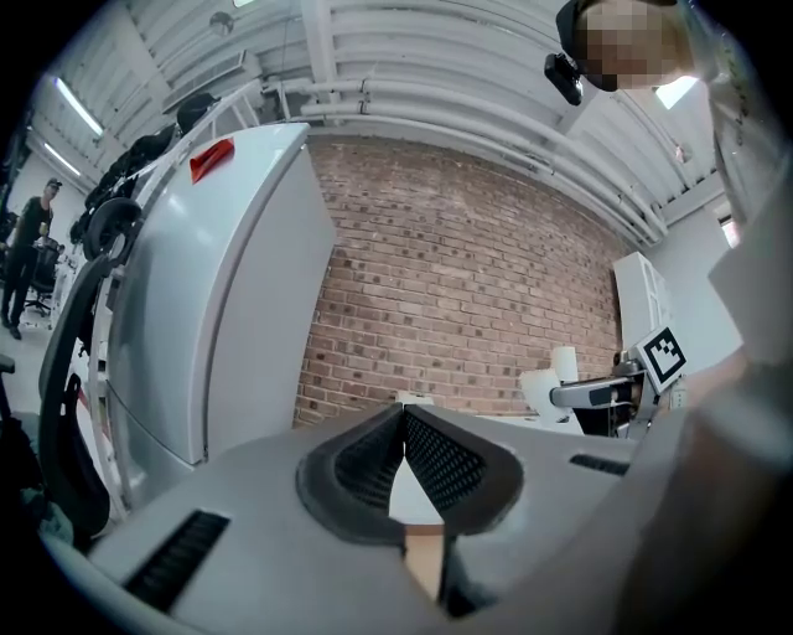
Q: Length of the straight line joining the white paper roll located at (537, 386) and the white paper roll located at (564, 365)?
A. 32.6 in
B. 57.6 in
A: A
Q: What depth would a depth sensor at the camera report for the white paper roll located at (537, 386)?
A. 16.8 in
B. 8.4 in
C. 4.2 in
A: B
